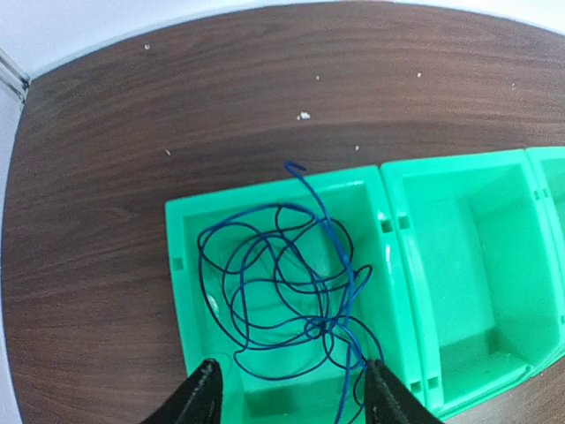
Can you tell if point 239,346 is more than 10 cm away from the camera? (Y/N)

Y

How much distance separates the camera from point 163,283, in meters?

0.220 m or so.

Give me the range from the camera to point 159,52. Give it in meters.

It's about 0.278 m away.

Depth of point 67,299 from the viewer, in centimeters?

Its depth is about 21.5 cm.

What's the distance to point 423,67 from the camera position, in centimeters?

Roughly 27.3 cm from the viewpoint.

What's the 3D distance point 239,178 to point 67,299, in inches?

The distance is about 7.8 in.

